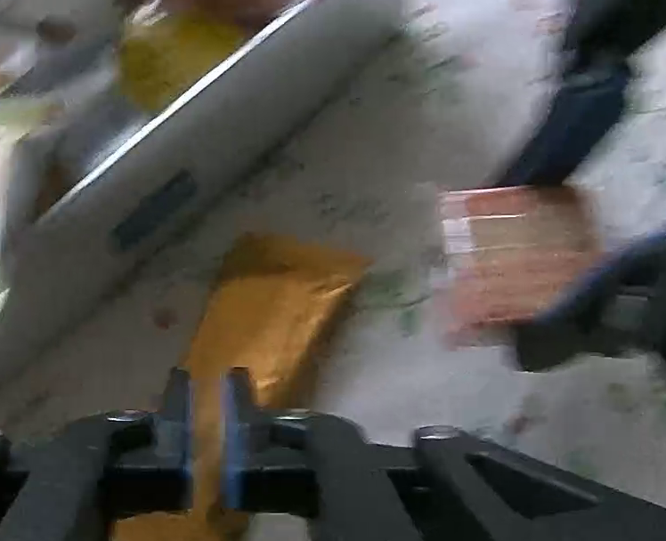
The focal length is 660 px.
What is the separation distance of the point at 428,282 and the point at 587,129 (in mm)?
76

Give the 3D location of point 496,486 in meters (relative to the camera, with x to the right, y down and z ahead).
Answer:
(0.023, 0.030, 0.087)

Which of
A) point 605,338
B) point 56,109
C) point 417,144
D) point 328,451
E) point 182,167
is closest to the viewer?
point 328,451

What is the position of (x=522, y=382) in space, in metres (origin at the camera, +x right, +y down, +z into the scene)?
(0.055, 0.032, 0.183)

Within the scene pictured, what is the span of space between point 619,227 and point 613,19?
0.091 metres

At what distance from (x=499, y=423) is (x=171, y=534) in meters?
0.092

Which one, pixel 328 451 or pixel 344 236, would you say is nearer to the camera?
pixel 328 451

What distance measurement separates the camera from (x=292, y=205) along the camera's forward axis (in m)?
0.217

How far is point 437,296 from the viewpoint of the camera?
19.8cm

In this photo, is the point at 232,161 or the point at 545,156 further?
the point at 232,161

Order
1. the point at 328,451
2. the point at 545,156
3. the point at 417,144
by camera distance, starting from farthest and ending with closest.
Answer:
the point at 417,144, the point at 545,156, the point at 328,451

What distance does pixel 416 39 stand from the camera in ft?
0.799

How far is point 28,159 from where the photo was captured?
0.535 ft

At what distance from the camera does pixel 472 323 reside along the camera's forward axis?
14.4cm

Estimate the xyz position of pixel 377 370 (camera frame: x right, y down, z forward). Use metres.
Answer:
(0.013, 0.029, 0.189)

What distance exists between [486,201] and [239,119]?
0.086 meters

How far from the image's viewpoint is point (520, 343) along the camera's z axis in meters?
0.148

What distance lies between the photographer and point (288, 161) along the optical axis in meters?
0.225

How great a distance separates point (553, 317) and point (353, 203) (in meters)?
0.095

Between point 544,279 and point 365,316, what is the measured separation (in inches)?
2.56

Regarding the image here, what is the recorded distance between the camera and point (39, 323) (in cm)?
18.7

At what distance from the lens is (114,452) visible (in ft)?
0.309

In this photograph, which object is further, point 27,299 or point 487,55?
point 487,55
